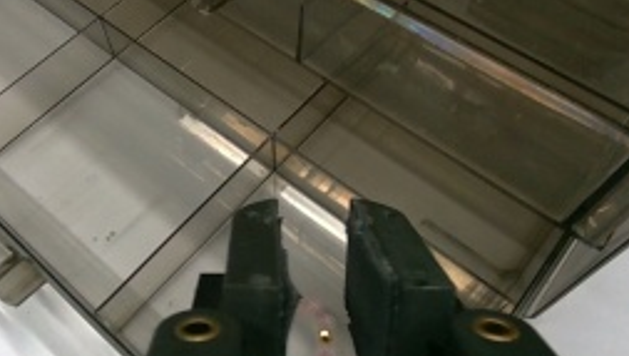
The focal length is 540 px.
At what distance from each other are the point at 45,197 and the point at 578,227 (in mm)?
138

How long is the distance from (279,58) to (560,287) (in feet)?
0.368

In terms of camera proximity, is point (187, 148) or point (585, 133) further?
point (187, 148)

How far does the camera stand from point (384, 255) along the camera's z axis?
7.9cm

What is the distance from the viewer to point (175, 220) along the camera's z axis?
0.152 meters

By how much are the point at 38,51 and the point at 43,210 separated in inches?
2.59

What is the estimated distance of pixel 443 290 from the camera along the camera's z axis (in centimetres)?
7.1

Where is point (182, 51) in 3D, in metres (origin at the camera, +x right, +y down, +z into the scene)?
(-0.046, -0.043, 0.186)

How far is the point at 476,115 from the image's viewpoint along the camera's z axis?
0.107 metres

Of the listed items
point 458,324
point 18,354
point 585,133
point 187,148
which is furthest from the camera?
point 187,148

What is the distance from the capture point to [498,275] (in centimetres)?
14.5

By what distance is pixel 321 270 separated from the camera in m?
0.146

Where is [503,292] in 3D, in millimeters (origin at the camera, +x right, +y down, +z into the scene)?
(48, 29, 141)

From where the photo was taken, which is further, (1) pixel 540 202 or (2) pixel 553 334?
(2) pixel 553 334

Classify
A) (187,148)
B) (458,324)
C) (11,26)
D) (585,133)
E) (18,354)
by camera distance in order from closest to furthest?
(458,324)
(585,133)
(18,354)
(187,148)
(11,26)

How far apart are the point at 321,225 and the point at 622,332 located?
3.22 inches

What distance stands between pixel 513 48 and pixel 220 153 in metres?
0.095

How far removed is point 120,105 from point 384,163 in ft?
0.282

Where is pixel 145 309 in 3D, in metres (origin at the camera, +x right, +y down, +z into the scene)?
(-0.044, 0.035, 0.137)

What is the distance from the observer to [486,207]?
156 millimetres

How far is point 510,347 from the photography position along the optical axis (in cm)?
6.3

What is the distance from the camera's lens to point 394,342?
72 mm

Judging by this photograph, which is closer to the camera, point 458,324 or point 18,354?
point 458,324
